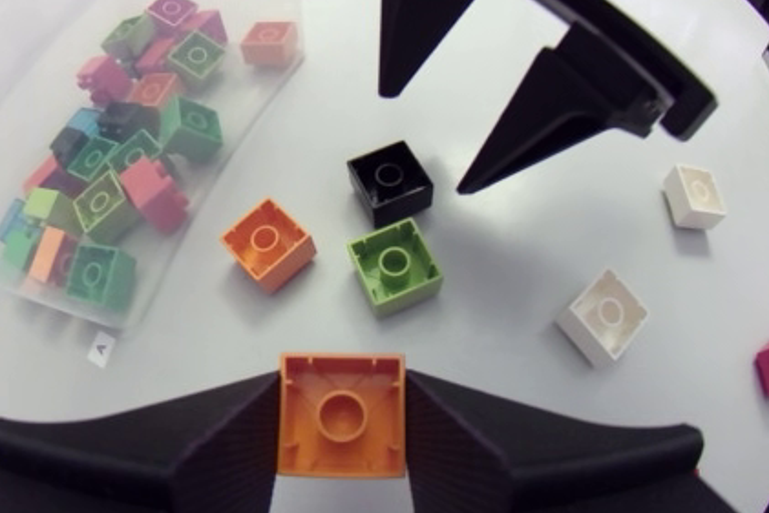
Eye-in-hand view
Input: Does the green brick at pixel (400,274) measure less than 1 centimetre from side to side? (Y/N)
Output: N
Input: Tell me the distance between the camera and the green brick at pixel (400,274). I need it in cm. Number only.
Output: 17.2
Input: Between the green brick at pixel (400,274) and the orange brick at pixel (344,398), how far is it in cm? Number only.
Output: 8.2
